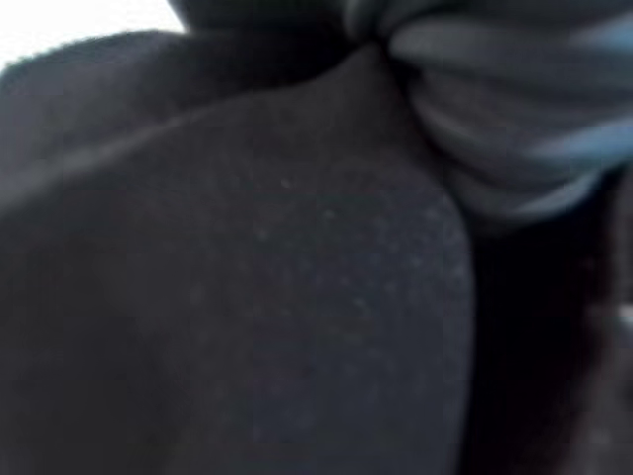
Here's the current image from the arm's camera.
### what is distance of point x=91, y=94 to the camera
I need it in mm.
58

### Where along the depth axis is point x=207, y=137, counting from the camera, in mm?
58

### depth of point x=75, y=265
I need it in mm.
46

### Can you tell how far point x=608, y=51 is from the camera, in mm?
43

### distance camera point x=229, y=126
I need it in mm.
60

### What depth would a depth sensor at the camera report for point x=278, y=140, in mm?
61

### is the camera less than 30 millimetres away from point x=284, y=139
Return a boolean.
False

